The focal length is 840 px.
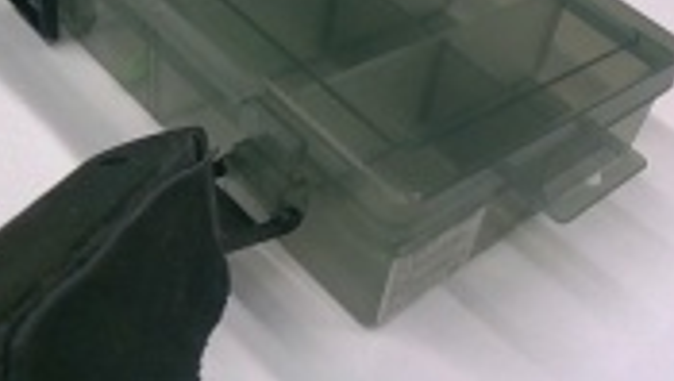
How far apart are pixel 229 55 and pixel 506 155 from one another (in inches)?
2.87

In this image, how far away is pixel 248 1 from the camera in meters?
0.257

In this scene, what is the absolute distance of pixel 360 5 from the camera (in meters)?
0.270

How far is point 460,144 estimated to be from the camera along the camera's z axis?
0.662 ft

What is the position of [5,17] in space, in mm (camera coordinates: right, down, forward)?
(-104, -57, 294)

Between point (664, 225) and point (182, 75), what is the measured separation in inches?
6.12

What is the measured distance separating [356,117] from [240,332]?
0.201 ft

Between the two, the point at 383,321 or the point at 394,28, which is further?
the point at 394,28

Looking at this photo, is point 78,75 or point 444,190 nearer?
point 444,190

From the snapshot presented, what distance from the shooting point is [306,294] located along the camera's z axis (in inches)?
9.07

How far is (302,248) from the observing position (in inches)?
9.03

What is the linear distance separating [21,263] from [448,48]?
19.1 cm

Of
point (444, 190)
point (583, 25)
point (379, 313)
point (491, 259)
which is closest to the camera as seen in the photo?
point (444, 190)

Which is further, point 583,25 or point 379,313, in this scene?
point 583,25

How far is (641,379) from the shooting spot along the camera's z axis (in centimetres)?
22.1

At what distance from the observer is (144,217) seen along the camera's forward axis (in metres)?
0.081

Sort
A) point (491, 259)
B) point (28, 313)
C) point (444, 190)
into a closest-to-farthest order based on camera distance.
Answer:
1. point (28, 313)
2. point (444, 190)
3. point (491, 259)

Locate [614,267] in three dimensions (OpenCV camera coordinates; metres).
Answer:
(0.085, 0.024, 0.248)

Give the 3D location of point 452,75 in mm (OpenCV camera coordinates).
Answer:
(35, -35, 248)

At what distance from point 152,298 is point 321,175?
0.400 feet

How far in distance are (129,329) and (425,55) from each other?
180 mm

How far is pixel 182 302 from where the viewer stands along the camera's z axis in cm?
8.8

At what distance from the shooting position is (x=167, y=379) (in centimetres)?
8.6
